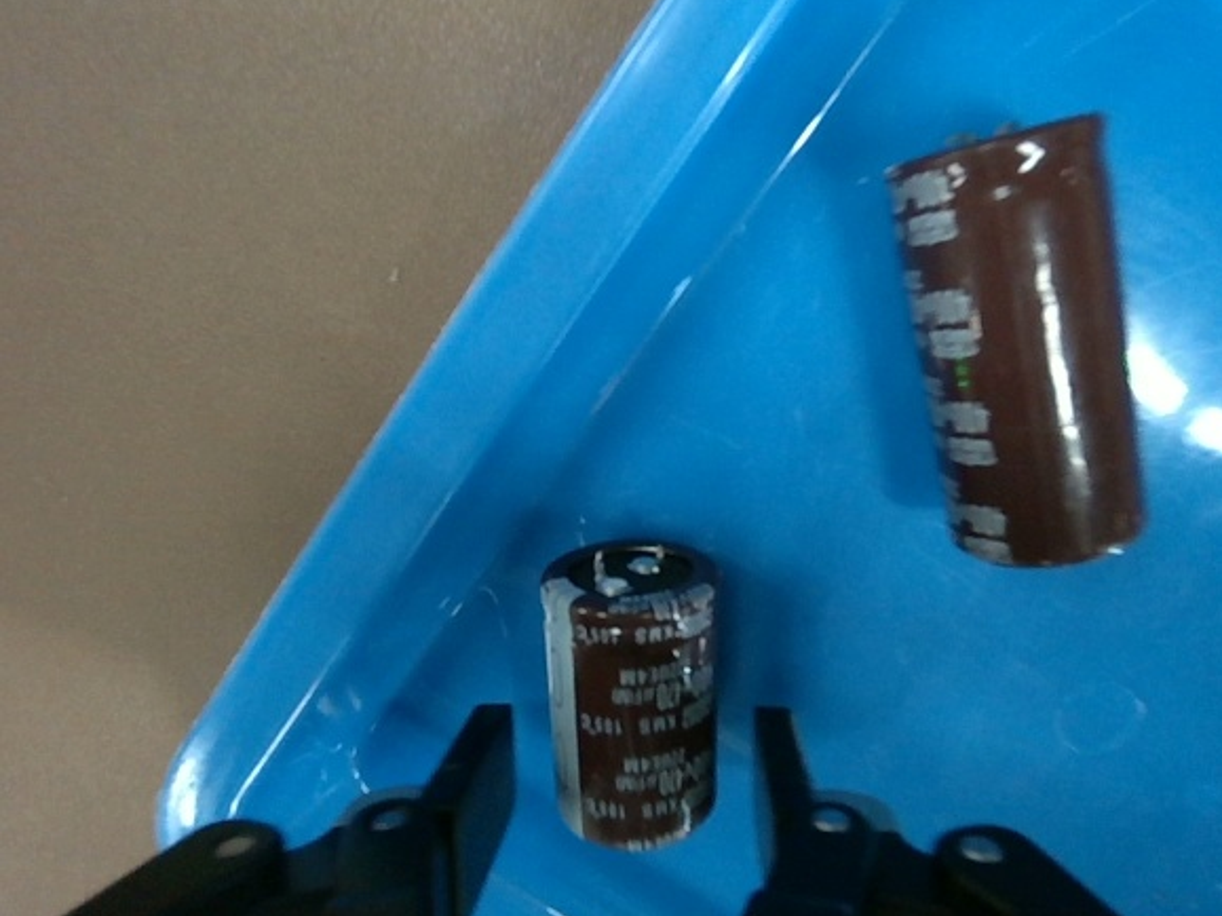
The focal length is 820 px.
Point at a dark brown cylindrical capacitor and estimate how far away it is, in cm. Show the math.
Location: (1005, 233)
Edge pixels: (994, 139), (1061, 562)
Size in pixels = √((1061 − 994)² + (562 − 139)²) = 428 px
Real size ≈ 6.1 cm
Distance from the camera = focal length × real size ÷ size in pixels = 820 × 6.1 ÷ 428 = 11.7 cm
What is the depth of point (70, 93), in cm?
13.9
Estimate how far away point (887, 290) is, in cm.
13.8
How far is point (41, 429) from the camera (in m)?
0.16
